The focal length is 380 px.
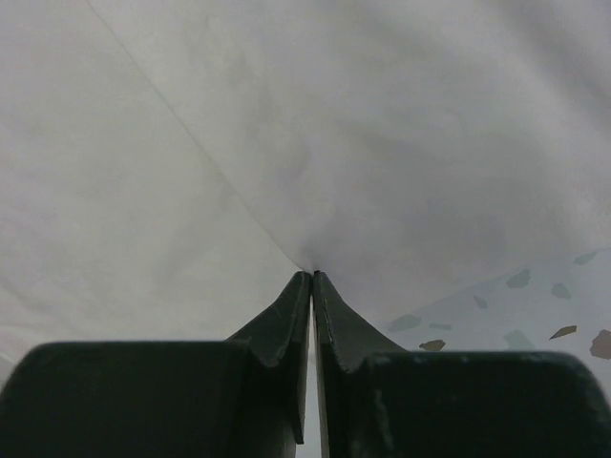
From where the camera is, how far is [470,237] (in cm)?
15.6

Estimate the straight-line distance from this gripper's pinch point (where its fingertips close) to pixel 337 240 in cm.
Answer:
2.5

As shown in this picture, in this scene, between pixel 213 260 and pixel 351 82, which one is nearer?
pixel 351 82

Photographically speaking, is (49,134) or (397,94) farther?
(49,134)

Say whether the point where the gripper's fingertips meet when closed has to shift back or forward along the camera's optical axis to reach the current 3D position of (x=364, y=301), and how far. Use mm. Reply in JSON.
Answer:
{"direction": "forward", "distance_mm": 32}

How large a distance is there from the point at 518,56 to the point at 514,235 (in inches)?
2.71

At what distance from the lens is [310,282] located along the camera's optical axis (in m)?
0.132

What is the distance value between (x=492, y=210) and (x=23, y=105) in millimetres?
191

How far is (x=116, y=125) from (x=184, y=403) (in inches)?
5.75

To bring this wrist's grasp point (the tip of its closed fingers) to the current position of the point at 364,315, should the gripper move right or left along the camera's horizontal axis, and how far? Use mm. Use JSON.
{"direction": "right", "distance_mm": 27}

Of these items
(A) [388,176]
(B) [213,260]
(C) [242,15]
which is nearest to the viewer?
(C) [242,15]

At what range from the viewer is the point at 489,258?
0.528ft

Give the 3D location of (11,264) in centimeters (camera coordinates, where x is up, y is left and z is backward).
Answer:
(-1.6, 15.9, -19.5)

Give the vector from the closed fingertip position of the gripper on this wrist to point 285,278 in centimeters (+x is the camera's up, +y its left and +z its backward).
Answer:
(-0.3, 1.2, -3.0)

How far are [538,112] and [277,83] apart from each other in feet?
0.299

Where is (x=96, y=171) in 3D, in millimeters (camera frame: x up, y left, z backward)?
(27, 93, -159)

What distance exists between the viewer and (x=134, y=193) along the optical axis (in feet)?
0.535

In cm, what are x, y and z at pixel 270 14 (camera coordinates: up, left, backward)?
(7.2, 1.4, -12.1)

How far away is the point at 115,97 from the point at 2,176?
7.4 centimetres

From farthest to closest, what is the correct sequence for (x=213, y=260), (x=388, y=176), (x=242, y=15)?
(x=213, y=260) → (x=388, y=176) → (x=242, y=15)

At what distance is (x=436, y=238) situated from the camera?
158 mm

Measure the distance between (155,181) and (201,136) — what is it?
0.031m

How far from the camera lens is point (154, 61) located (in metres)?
0.133

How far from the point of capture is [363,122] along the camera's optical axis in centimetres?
13.6

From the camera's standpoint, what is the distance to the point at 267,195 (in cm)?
15.6

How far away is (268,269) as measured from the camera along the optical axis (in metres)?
0.177

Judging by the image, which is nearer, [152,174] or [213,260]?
[152,174]
